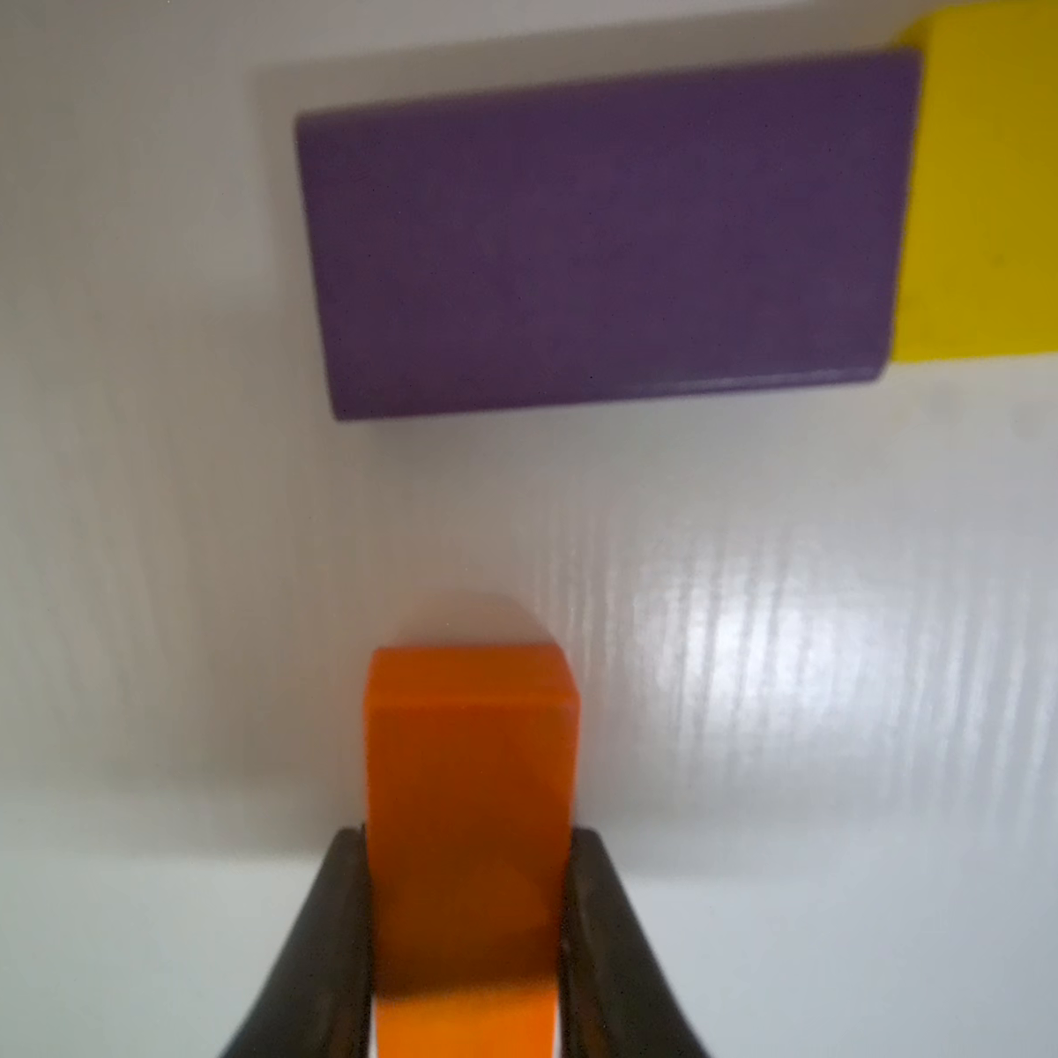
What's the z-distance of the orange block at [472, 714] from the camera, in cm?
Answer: Close to 7.3 cm.
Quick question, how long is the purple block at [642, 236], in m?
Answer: Probably 0.059 m.
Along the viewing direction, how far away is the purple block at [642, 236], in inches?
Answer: Roughly 2.3 in.
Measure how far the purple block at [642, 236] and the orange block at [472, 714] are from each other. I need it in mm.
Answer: Close to 53 mm.
